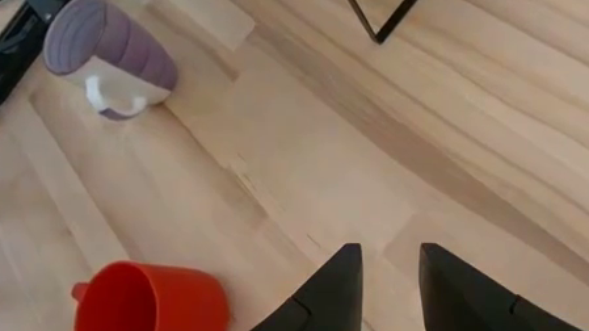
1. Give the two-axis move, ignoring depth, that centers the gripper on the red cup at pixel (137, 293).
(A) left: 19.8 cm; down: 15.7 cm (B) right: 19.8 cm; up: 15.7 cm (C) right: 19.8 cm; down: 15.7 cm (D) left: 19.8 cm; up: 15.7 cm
A
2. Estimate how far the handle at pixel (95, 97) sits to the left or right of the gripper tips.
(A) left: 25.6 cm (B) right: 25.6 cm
A
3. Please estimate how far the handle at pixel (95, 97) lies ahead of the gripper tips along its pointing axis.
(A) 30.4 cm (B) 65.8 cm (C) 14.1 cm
A
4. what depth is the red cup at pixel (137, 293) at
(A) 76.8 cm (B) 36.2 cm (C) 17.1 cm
B
